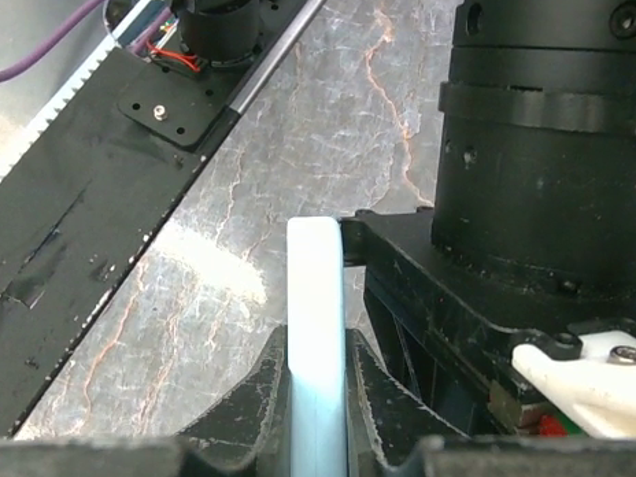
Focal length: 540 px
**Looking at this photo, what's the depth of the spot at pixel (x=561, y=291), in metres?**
0.106 metres, roughly.

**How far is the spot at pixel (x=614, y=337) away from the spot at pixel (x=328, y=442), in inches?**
Looks like 2.2 inches.

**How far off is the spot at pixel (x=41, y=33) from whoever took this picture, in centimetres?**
The camera is 44.9 centimetres from the spot at pixel (x=41, y=33).

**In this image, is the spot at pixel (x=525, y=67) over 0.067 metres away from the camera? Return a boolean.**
true

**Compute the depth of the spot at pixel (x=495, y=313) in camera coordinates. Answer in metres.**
The camera is 0.099 metres from the spot at pixel (x=495, y=313).

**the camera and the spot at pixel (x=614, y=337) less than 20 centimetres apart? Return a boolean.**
true

